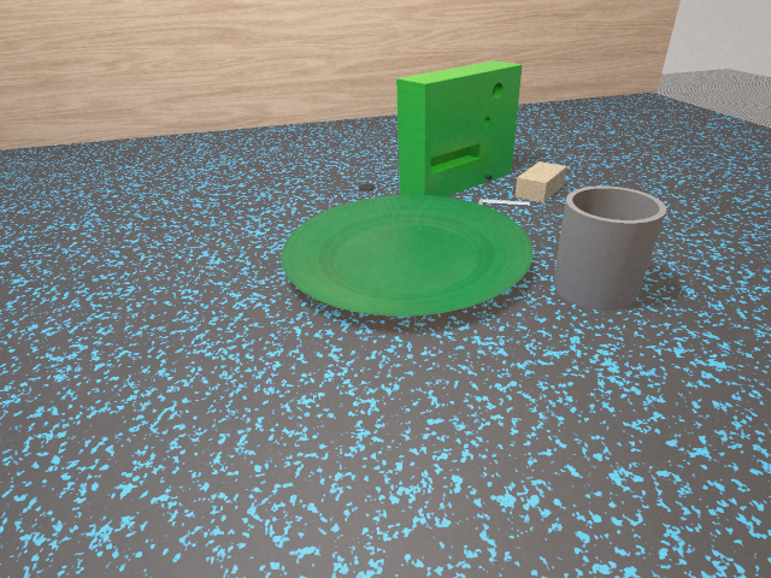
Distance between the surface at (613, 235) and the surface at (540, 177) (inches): 9.6
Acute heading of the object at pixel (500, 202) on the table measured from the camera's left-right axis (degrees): 15
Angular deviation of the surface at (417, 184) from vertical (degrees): 0
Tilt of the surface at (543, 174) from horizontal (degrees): 1
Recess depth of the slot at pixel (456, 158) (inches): 0.8
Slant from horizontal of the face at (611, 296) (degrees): 88
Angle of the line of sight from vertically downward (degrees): 57
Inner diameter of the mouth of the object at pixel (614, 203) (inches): 2.5
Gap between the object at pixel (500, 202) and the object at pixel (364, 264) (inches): 1.0
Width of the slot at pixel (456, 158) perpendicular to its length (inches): 0.8
